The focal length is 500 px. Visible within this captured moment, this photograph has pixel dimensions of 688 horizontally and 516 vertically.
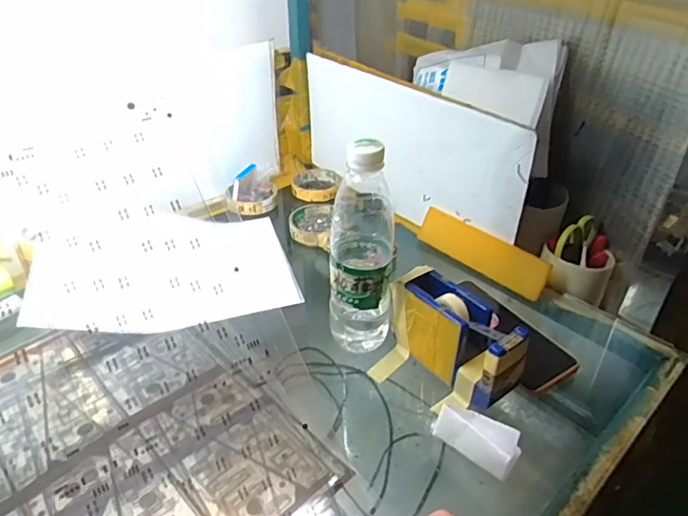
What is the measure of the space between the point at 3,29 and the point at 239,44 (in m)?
0.32

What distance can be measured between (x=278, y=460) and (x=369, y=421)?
0.827ft

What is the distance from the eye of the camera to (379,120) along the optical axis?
2.383 ft

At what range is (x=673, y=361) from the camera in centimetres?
53.3

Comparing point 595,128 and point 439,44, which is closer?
point 595,128

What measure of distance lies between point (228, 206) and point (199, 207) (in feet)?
0.16

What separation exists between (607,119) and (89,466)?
0.67 metres

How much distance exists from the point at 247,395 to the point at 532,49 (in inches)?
21.74

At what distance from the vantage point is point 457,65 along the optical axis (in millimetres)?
686

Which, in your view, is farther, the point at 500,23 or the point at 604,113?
the point at 500,23

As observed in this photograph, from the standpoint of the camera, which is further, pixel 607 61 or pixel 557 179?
pixel 557 179

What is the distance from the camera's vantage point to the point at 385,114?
712mm

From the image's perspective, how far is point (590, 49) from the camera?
59.6cm

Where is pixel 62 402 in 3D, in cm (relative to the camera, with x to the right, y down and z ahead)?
(-27.3, 14.0, 48.1)

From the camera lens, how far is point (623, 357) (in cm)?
57.5

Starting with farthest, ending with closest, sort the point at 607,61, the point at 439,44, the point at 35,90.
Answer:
the point at 439,44 → the point at 35,90 → the point at 607,61

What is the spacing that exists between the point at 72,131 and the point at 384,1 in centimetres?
76.1

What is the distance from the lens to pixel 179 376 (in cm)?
50.8

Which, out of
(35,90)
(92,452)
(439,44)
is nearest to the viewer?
(92,452)

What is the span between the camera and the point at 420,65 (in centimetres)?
75.6

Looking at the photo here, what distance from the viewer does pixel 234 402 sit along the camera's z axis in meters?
0.48

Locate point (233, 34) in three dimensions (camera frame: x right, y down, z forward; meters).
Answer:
(-0.173, -0.349, 0.758)

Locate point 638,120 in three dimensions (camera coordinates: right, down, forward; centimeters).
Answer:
(34.4, -16.1, 57.9)
